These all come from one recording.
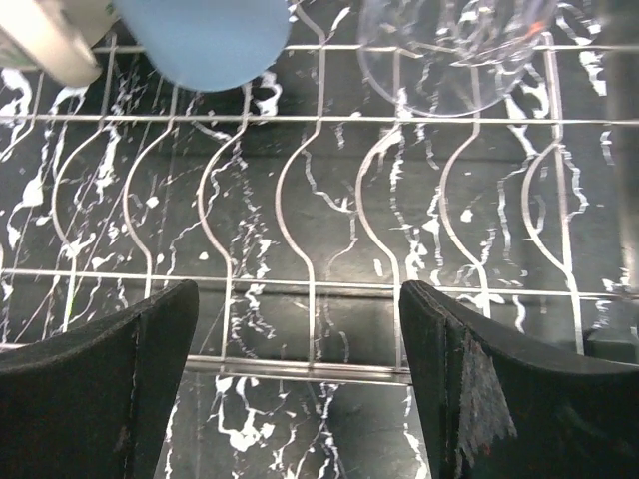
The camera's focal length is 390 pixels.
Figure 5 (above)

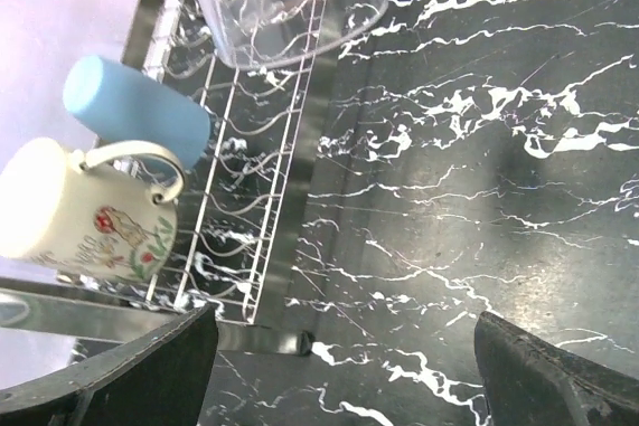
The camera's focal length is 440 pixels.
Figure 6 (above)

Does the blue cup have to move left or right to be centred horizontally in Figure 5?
right
